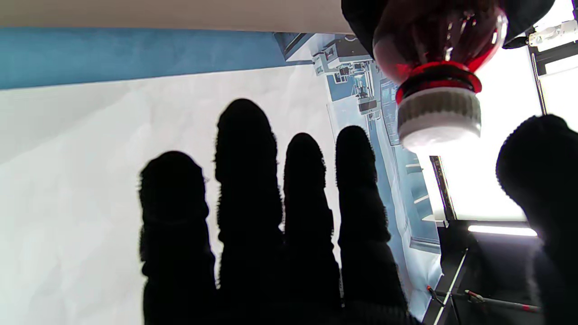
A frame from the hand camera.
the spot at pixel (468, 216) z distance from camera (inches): 122
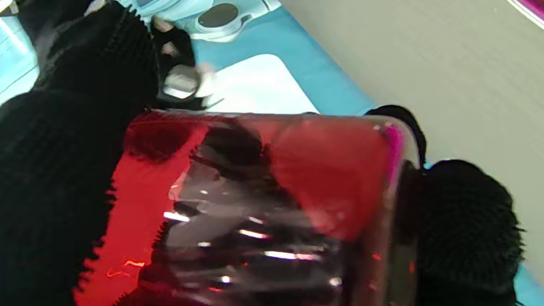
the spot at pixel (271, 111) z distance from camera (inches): 29
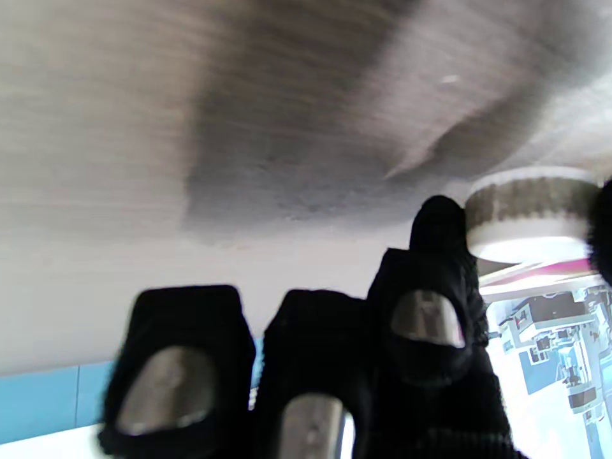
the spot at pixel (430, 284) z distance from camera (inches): 3
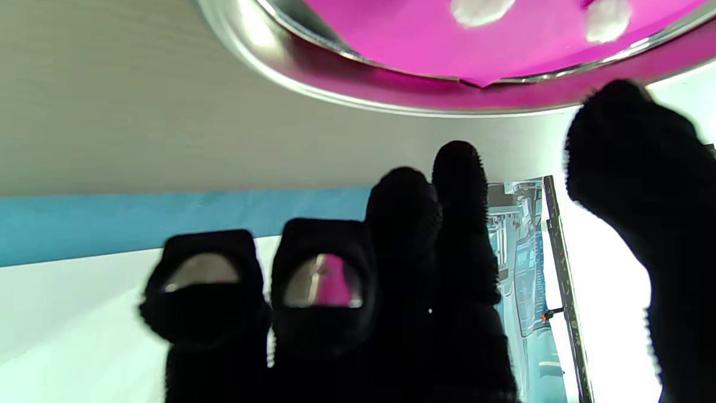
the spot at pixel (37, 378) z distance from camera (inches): 14
